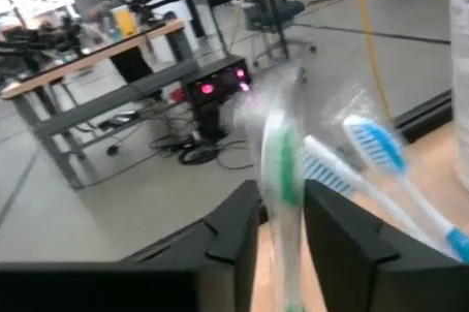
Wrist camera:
<question>Give the lateral move that would center the gripper on the blue-handled brush near (379,149). (in centimeters)</question>
<answer>Around 4.2 cm right.</answer>
<question>Would the gripper still be short of the blue-handled brush near (379,149) after advancing 1 cm in the direction it points?</question>
<answer>Yes</answer>
<question>From the tips of the fingers, how far is it to the green-bristled toothbrush (centimeters)?</question>
<answer>approx 1.1 cm</answer>
<question>What up/down adjustment of the end effector, in its own frame, centers it on the blue-handled brush near (379,149) (centimeters)?</question>
<answer>Looks like 0.4 cm up.</answer>
